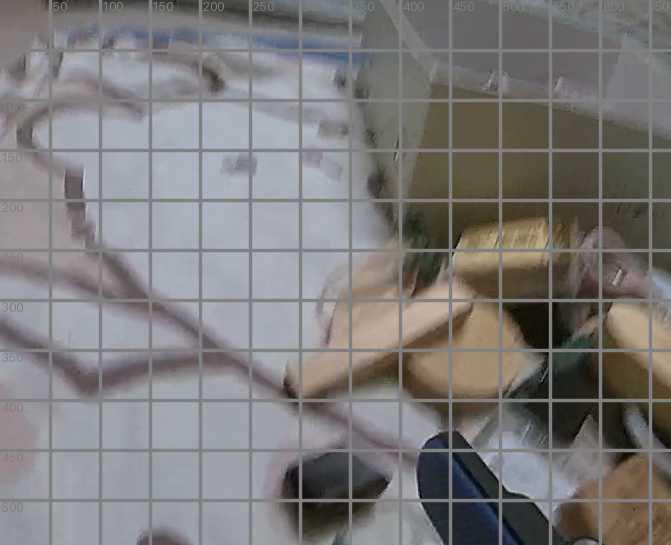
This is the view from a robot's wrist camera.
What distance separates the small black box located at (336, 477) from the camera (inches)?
7.1
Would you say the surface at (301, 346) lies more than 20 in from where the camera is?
Nope
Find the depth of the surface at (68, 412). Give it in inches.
7.3
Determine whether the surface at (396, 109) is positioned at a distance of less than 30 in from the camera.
Yep
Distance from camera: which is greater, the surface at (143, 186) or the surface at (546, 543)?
surface at (143, 186)
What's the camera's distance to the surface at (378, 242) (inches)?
13.4
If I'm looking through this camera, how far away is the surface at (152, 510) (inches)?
6.7
